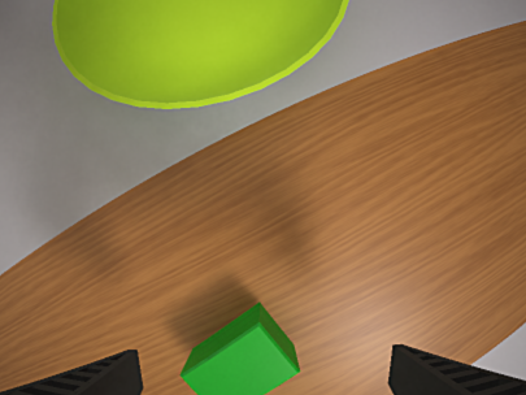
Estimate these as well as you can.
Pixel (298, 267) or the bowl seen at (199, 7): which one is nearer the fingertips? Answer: Pixel (298, 267)
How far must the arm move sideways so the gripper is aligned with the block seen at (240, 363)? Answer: Left 11 mm
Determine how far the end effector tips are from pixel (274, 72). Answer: About 134 mm
